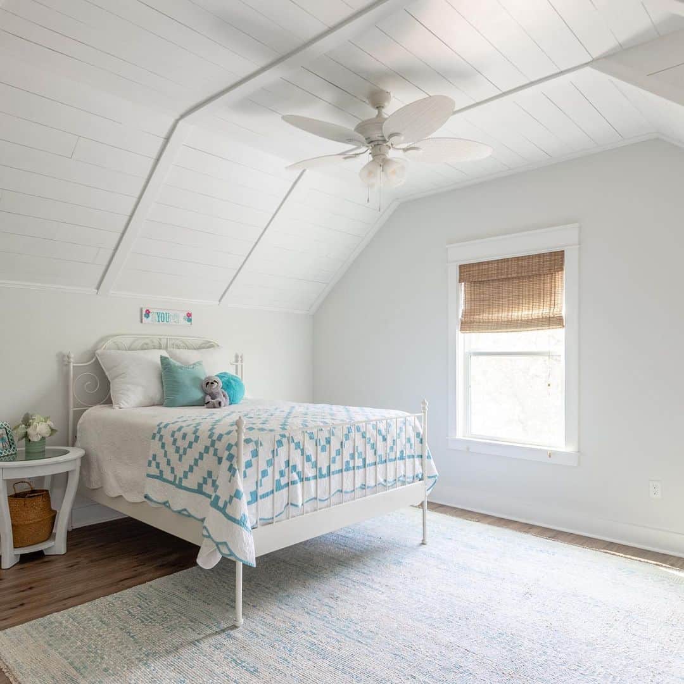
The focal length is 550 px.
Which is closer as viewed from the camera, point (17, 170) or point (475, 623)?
point (475, 623)

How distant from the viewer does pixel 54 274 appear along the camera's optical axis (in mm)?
3502

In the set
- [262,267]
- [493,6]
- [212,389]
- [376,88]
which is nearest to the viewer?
[493,6]

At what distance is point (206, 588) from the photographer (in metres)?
2.68

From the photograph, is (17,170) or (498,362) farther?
(498,362)

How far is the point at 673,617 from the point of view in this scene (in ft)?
8.04

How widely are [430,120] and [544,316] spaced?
1.92 meters

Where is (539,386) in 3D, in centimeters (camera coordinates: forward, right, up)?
(387, 139, -31)

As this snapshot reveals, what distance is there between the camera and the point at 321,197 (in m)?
4.23

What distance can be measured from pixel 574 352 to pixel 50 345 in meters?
3.43

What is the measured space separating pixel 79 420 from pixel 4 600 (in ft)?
4.02

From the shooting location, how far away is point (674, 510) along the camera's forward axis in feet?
10.6

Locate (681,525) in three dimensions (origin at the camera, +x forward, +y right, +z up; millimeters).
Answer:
(3191, 1970, -1063)

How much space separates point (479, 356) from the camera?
420 cm

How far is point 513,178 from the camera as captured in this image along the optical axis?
3988 mm

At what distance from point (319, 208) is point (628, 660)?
341 cm

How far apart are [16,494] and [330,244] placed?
293cm

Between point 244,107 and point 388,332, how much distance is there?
233 centimetres

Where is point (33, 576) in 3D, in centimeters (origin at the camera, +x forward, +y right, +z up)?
(283, -159, -121)

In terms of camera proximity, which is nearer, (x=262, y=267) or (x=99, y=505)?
(x=99, y=505)

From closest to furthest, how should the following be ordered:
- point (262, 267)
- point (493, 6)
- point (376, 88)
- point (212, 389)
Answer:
point (493, 6) → point (376, 88) → point (212, 389) → point (262, 267)

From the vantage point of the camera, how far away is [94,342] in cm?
379

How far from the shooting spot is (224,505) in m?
2.29
